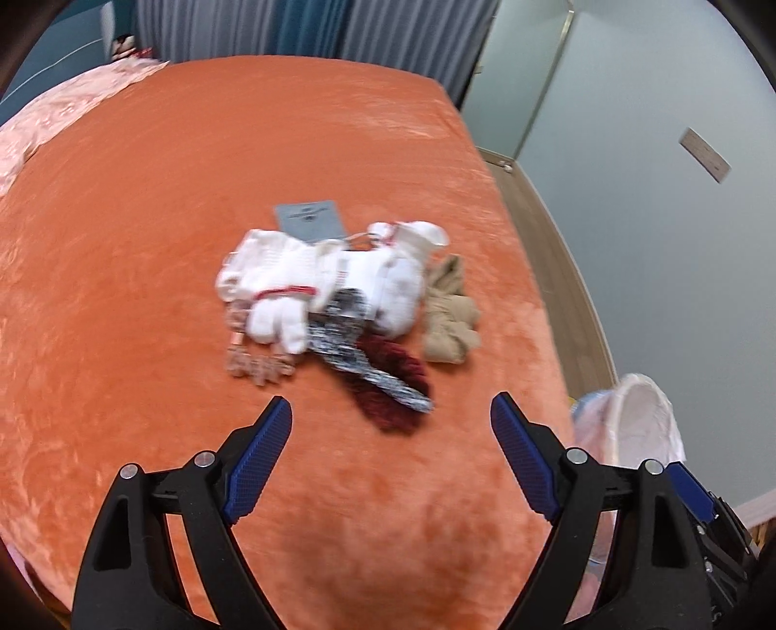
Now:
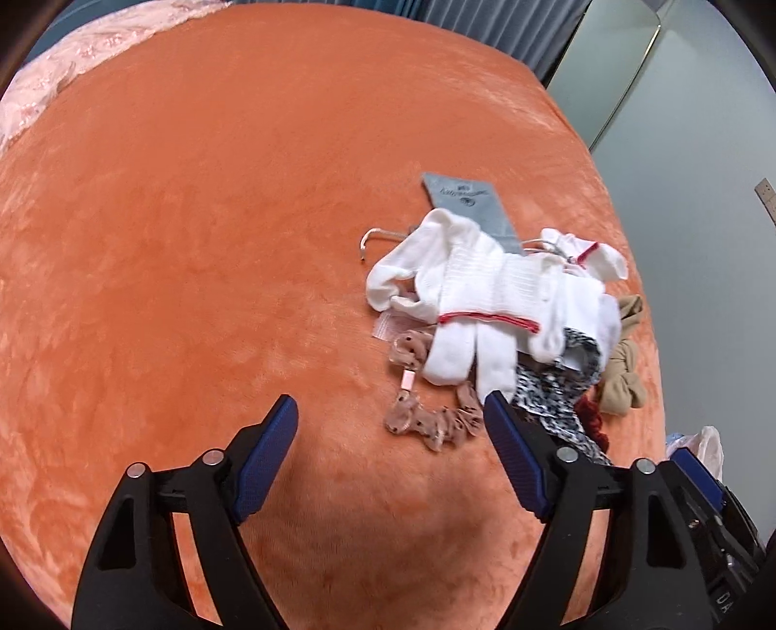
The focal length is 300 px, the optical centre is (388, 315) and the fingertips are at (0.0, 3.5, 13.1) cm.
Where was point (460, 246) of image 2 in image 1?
[269, 250]
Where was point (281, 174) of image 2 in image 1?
[183, 224]
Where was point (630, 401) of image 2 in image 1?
[455, 347]
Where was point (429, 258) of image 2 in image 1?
[251, 262]
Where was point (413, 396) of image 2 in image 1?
[240, 348]
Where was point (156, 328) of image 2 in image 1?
[109, 331]
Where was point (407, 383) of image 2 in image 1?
[236, 340]
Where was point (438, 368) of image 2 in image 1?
[253, 328]
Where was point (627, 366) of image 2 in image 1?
[450, 317]
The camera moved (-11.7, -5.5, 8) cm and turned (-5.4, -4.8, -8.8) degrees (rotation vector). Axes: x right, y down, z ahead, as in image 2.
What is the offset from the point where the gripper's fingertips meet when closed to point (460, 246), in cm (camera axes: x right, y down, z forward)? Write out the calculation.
Match in image 1: (269, 250)
Lens distortion: too large to triangulate
Depth by eye ~ 17.3 cm
Right of the camera ~ 4.3 cm
Down from the camera ~ -4.1 cm
From the fingertips = (right, down, depth) - fingertips = (4.3, -4.1, 17.3) - (0.0, 3.5, 13.1) = (4.3, -7.6, 4.2) cm
Is that point where the fingertips would close? no
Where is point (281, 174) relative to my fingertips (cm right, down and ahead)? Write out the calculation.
Match in image 1: (183, 224)
Lens distortion: too large to triangulate
Depth by eye ~ 21.8 cm
Right of the camera ~ -8.9 cm
Down from the camera ~ -11.8 cm
From the fingertips = (right, down, depth) - fingertips = (-8.9, -11.8, 21.8) - (0.0, 3.5, 13.1) = (-8.9, -15.3, 8.7) cm
Is that point where the fingertips would close? no
